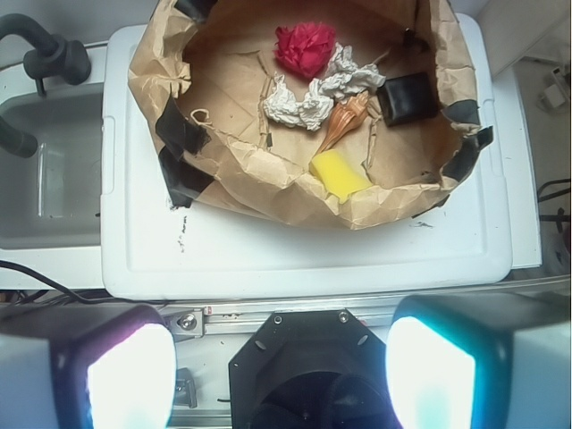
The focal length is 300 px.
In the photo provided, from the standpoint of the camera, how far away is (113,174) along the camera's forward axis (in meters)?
0.303

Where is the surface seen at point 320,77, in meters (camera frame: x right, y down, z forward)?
(0.048, -0.139, 0.287)

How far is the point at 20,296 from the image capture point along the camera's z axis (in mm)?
307

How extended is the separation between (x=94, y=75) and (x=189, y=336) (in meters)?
0.310

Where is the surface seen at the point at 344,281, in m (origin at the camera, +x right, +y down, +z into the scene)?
(0.072, 0.062, 0.291)

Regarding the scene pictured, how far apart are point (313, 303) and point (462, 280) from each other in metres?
0.153

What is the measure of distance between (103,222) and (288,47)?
10.06 inches

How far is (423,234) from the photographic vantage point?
294mm

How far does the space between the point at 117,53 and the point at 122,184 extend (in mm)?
152

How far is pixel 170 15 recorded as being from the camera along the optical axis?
0.661ft

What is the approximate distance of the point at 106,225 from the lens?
299 millimetres

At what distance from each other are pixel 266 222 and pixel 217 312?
0.338 ft

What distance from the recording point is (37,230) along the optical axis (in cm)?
31.1

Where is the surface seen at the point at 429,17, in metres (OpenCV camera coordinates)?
(0.111, -0.142, 0.195)

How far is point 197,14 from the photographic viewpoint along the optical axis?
0.211 m

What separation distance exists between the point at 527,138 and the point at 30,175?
21.82 inches

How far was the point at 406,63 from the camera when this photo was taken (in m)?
0.289

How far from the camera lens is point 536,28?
209 mm
